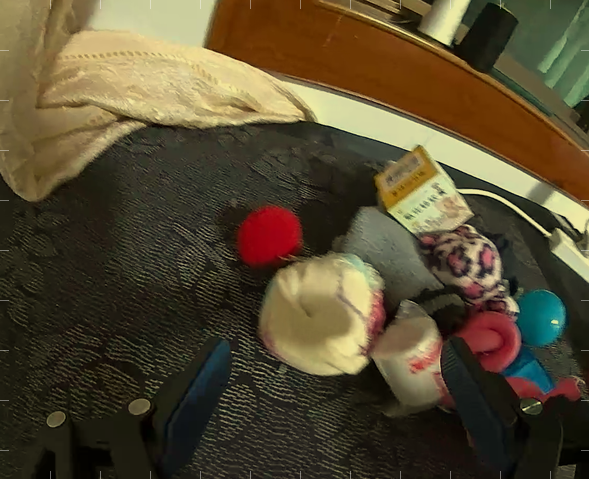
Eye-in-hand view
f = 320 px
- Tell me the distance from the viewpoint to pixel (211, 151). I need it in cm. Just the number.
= 29.1
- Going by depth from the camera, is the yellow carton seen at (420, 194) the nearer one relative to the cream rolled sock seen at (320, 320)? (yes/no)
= no
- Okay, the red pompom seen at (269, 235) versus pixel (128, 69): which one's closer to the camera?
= red pompom seen at (269, 235)
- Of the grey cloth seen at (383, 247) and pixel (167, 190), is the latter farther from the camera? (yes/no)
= yes
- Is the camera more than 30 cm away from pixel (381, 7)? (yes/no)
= yes
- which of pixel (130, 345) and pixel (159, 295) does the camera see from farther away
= pixel (159, 295)
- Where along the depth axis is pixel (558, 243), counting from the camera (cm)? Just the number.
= 39.7
